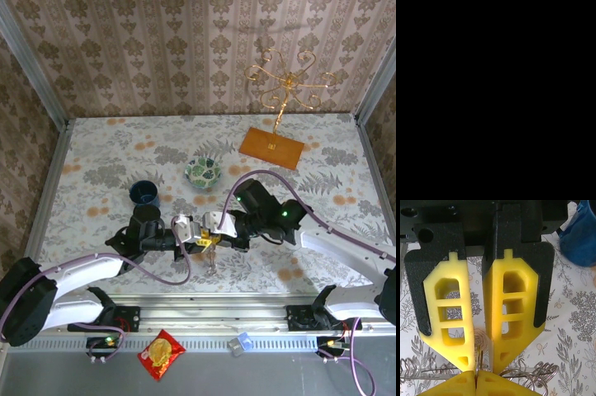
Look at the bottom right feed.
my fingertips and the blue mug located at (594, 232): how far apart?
10.1 in
